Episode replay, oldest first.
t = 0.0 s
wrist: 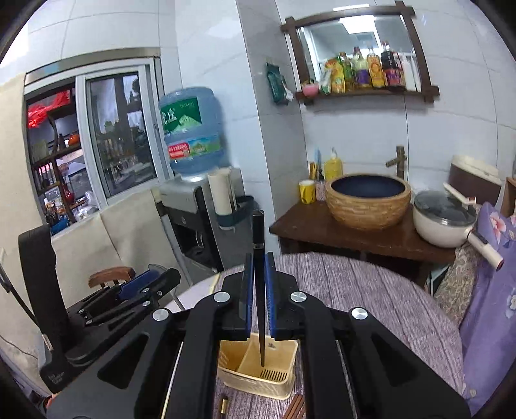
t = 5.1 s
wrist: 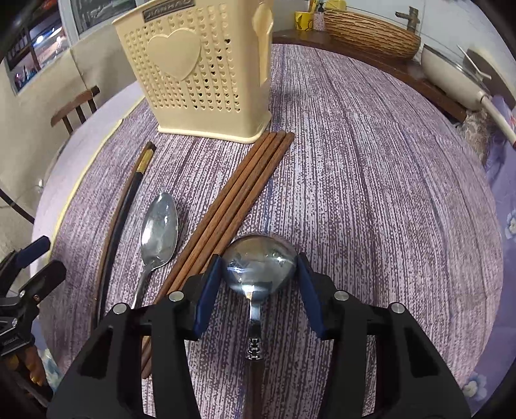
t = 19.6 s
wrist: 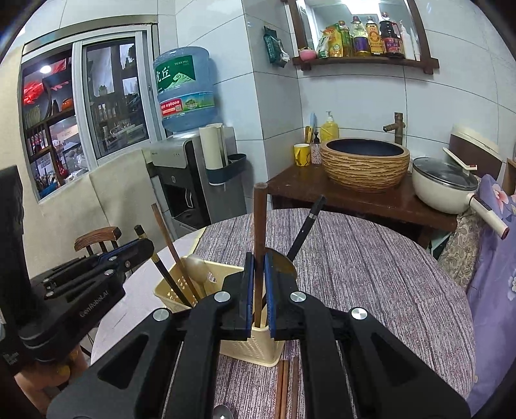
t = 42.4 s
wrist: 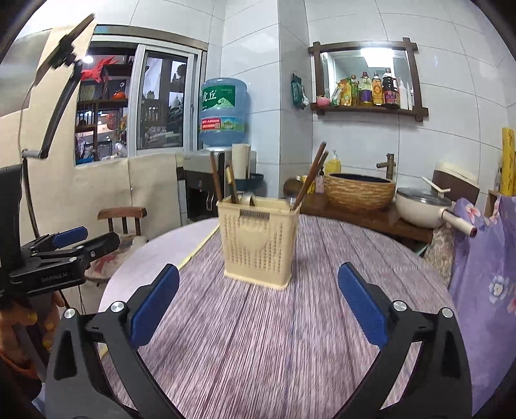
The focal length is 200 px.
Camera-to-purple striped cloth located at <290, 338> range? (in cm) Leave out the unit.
23.6
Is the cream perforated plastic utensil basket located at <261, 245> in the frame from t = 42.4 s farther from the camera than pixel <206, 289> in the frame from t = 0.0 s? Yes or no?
No.
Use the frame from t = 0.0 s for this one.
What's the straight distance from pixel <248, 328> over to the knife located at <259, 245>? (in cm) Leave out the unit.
6.3
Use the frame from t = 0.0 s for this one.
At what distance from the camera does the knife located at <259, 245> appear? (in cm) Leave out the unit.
12.4
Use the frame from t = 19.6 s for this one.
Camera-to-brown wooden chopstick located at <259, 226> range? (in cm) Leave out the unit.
10.7
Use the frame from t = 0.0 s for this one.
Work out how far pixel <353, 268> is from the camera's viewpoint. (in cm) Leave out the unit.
52.3
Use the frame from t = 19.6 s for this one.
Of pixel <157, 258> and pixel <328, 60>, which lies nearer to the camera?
pixel <157, 258>
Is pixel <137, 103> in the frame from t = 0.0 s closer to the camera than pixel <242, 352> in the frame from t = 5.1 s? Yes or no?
No.
